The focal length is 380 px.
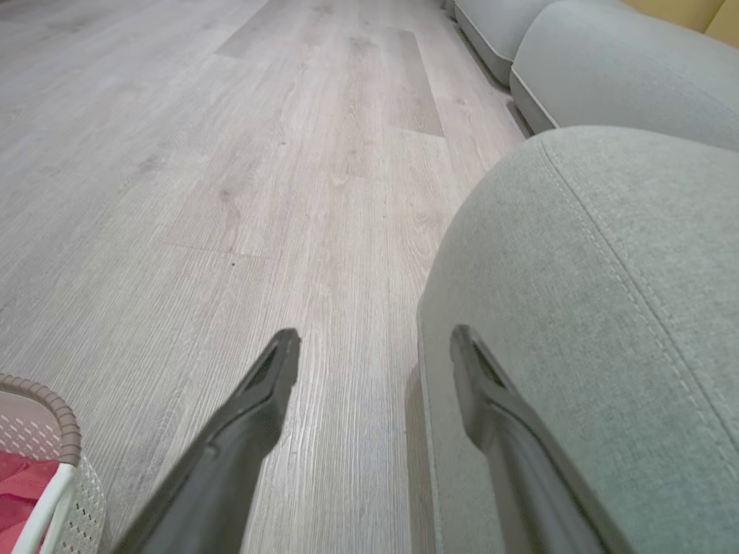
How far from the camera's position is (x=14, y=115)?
797 millimetres

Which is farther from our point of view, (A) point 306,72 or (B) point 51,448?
(A) point 306,72

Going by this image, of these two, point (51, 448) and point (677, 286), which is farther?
point (51, 448)

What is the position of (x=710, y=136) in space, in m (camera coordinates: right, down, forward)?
(0.519, -0.214, 0.569)

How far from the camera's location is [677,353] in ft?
0.488

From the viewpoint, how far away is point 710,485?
12.1 cm

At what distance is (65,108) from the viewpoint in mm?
854

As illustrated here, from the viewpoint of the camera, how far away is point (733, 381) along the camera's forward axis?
0.133 metres

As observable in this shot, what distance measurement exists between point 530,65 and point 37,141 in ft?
4.346

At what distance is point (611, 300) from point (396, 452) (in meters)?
0.336

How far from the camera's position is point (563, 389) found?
0.183 m

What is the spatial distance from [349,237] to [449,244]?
1.183ft

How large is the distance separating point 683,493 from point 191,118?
3.480 feet

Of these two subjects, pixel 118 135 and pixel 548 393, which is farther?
pixel 118 135

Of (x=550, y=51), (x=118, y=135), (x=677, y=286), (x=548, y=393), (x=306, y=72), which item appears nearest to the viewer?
(x=677, y=286)

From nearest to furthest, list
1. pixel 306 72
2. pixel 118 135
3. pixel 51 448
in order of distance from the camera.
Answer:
pixel 51 448
pixel 118 135
pixel 306 72

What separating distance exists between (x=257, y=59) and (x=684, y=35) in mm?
1208

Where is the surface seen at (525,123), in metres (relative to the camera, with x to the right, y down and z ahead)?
(0.535, -0.526, 1.312)

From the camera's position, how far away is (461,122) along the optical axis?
1217 mm

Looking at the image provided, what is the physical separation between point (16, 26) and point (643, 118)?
1.740 m

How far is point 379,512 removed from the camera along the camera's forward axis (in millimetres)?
396

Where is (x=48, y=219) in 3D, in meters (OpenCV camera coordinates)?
(-0.514, -0.092, 0.607)

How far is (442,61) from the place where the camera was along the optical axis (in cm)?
170.8
